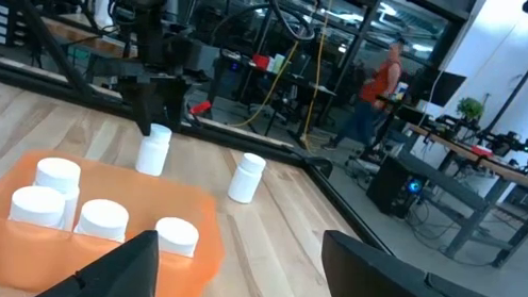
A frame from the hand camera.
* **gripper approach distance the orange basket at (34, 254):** 11.6 centimetres
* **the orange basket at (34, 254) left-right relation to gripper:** left
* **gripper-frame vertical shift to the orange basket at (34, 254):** down 7.2 centimetres
